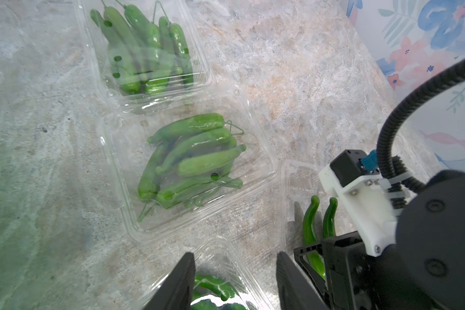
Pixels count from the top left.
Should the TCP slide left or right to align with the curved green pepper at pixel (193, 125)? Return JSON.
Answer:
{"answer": "left"}
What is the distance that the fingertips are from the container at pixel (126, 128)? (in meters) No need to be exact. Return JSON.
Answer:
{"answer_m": 0.22}
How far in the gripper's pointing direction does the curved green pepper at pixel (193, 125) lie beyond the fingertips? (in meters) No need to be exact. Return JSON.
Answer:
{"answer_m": 0.15}
